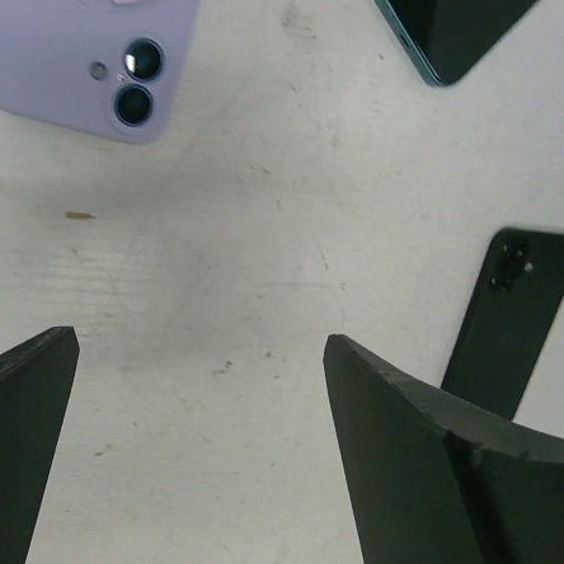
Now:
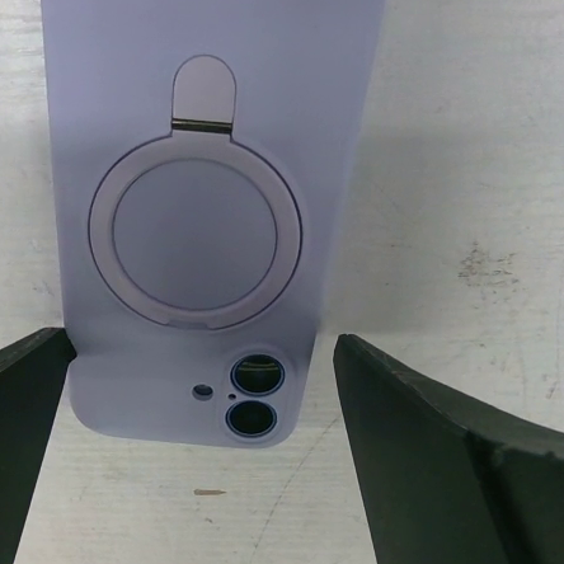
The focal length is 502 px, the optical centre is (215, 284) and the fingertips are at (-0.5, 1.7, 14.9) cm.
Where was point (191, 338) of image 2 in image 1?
[96, 11]
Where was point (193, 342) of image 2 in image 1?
[97, 15]
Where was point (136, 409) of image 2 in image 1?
[37, 82]
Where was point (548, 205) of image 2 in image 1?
out of view
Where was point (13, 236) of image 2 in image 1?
out of view
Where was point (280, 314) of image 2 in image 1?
[168, 4]
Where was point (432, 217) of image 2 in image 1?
out of view
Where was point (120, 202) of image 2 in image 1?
out of view
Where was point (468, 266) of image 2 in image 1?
[287, 17]
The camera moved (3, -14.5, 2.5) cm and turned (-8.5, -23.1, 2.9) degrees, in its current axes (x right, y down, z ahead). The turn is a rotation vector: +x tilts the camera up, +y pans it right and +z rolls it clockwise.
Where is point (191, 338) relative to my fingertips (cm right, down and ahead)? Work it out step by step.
Same point in image 1: (96, 11)
Lens distortion: small
With the camera's turn undone = (96, 11) rotated by (8.5, 23.1, -2.9) degrees = (283, -87)
Disparity in y = -87 − 338 = -425 px
Pixels from centre = -87 − 284 = -371 px
Depth = (focal length × move down − pixels from centre × move ahead) ÷ disparity = (502 × (-14.5) − (-371) × 2.5) ÷ (-425) = (-7279 − (-927.5)) ÷ (-425) = -6351.5 ÷ (-425) = 14.9 cm
Right of the camera = (x − centre x) × depth ÷ focal length = (191 − 215) × 14.9 ÷ 502 = -0.7 cm
Down from the camera = (y − centre y) × depth ÷ focal length = (338 − 284) × 14.9 ÷ 502 = 1.6 cm
From the fingertips = (right, down, depth) − fingertips = (-0.7, 1.6, 14.9) − (-0.5, 1.7, 14.9) = (-0.2, -0.1, 0.0) cm
Between the fingers? yes
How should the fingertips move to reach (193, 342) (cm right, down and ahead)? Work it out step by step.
Same point in image 1: (97, 15)
Lens distortion: small
With the camera's turn undone = (97, 15) rotated by (8.5, 23.1, -2.9) degrees = (285, -82)
Disparity in y = -82 − 342 = -424 px
Pixels from centre = -82 − 284 = -366 px
Depth = (focal length × move down − pixels from centre × move ahead) ÷ disparity = (502 × (-14.5) − (-366) × 2.5) ÷ (-424) = (-7279 − (-915)) ÷ (-424) = -6364 ÷ (-424) = 15.0 cm
Right of the camera = (x − centre x) × depth ÷ focal length = (193 − 215) × 15.0 ÷ 502 = -0.7 cm
Down from the camera = (y − centre y) × depth ÷ focal length = (342 − 284) × 15.0 ÷ 502 = 1.7 cm
From the fingertips = (right, down, depth) − fingertips = (-0.7, 1.7, 15.0) − (-0.5, 1.7, 14.9) = (-0.2, 0.0, 0.1) cm
Between the fingers? yes
